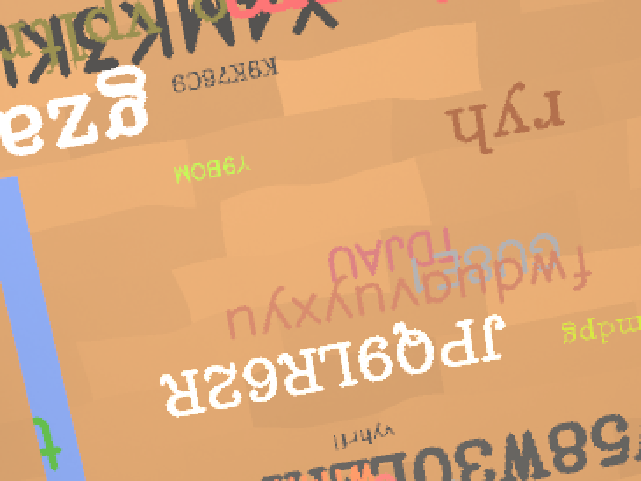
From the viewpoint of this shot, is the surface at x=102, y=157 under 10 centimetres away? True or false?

False

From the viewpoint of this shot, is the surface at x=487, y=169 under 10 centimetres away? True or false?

False

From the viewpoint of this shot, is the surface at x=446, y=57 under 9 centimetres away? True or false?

False

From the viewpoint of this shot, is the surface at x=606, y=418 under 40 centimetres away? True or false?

True

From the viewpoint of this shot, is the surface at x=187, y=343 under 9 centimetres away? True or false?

False

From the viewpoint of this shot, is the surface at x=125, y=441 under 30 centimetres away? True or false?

True

